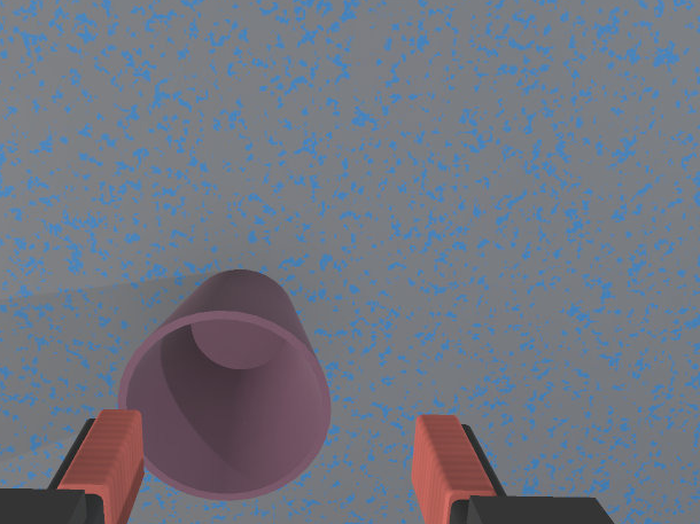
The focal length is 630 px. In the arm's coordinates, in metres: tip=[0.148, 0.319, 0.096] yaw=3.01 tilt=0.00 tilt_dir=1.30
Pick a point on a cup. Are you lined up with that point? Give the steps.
Cup: at (228, 391)
Where the gripper would land: (282, 255)
Error right in the picture ≈ -0.023 m
Error up in the picture ≈ -0.058 m
Picture right, in the arm's axes = (cos(yaw), sin(yaw)) = (cos(3.01), sin(3.01)) = (-0.991, 0.131)
Picture up, in the arm's axes = (-sin(yaw), cos(yaw)) = (-0.131, -0.991)
Move = error right × picture right + error up × picture up = -0.023 × (-0.991, 0.131) + (-0.058) × (-0.131, -0.991) = (0.030, 0.054) m
Target = tip + move = (0.148, 0.319) + (0.030, 0.054) = (0.178, 0.373) m
Length of the move = √(0.030² + 0.054²) = 0.062 m
Lined up (within 0.02 m)? 0.062 ≥ 0.02, so no
